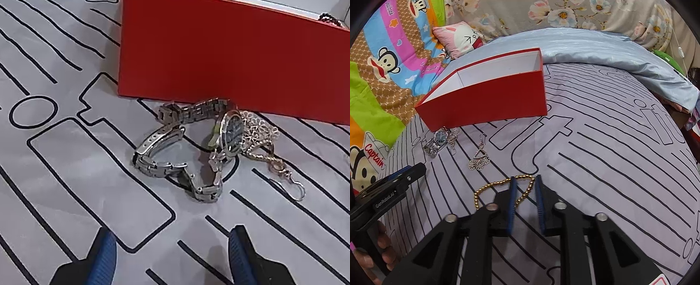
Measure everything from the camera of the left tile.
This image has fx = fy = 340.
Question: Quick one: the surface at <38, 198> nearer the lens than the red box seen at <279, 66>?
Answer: yes

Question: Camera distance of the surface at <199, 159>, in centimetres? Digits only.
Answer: 16.3

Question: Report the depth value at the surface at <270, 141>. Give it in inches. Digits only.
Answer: 7.0

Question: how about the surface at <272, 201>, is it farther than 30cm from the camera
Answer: no

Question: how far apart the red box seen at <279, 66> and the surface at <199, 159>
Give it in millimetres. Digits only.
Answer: 64

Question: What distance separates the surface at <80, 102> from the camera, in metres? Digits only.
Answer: 0.177

